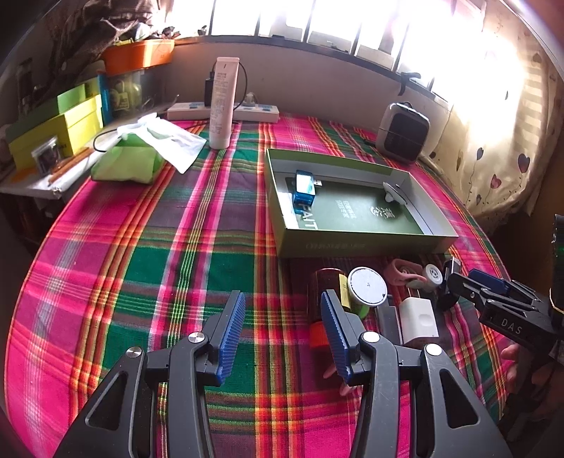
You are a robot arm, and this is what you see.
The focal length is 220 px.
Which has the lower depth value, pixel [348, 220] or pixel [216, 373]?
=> pixel [216, 373]
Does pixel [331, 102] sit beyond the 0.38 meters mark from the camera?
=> yes
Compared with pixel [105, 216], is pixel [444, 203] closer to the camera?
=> no
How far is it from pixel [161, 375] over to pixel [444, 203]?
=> 0.50 meters
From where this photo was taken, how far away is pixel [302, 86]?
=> 0.51 meters
